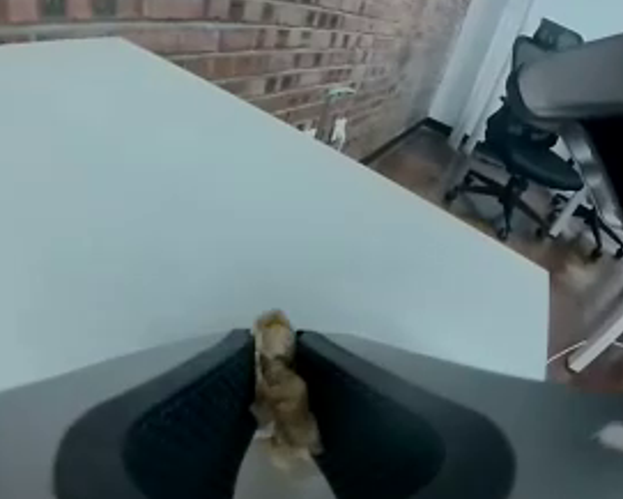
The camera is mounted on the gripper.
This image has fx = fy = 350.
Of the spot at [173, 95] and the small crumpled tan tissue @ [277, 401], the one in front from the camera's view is the small crumpled tan tissue @ [277, 401].
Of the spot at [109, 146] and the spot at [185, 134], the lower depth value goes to the spot at [109, 146].
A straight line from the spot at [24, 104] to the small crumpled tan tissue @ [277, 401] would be 29.8 cm long.
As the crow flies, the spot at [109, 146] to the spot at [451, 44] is 285.8 cm.
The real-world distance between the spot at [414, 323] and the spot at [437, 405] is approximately 11.8 cm.
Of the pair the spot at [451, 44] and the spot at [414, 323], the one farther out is the spot at [451, 44].
